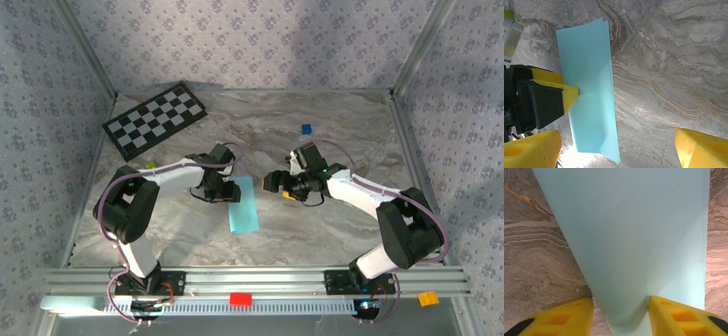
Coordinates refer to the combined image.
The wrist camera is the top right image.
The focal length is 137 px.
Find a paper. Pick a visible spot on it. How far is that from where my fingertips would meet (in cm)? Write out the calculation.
Where the fingertips would meet: at (618, 135), depth ≈ 9.3 cm
Paper: at (589, 87), depth ≈ 20.5 cm
Forward = object depth − fingertip depth = 20.5 − 9.3 = 11.2 cm
Right of the fingertips ≈ -4.1 cm
Down from the fingertips ≈ -3.0 cm
Total distance = √(forward² + right² + down²) = √(11.2² + (-4.1)² + (-3.0)²) = 12.3 cm
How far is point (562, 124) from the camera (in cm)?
29.0
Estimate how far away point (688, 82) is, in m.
0.119
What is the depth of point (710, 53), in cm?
10.5
